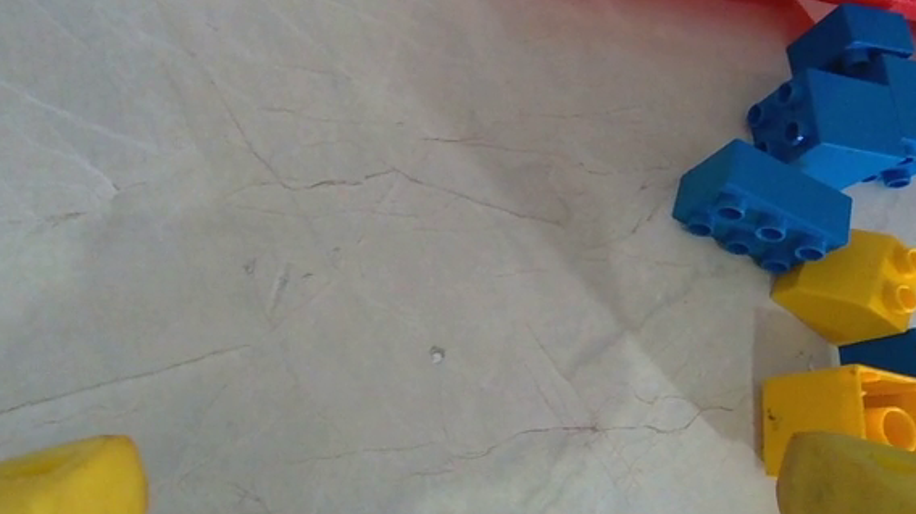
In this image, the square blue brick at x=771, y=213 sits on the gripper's right.
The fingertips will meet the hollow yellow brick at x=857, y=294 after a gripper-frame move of 13.3 centimetres to the right, 3.8 centimetres down and 11.0 centimetres forward.
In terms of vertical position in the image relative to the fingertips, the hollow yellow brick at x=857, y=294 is further up.
